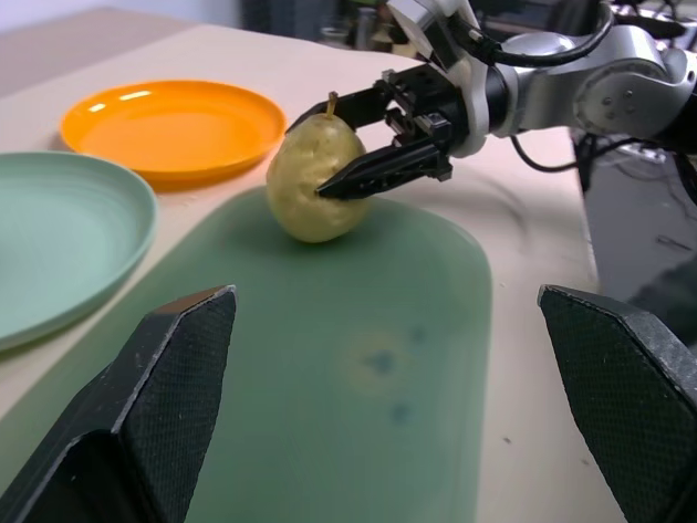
Is pixel 497,421 farther from the camera than pixel 75,165, or is it the other way around? -> pixel 75,165
closer one? pixel 512,463 / pixel 451,22 -> pixel 512,463
Does pixel 481,218 sit beyond the 200 millimetres mark from the camera? Reply YES or NO. -> YES
Can you tell me which is farther away, pixel 634,391 or pixel 568,187? -> pixel 568,187
Can you measure pixel 75,165 to pixel 451,22 in millimeters? Roughly is fine. -> 294
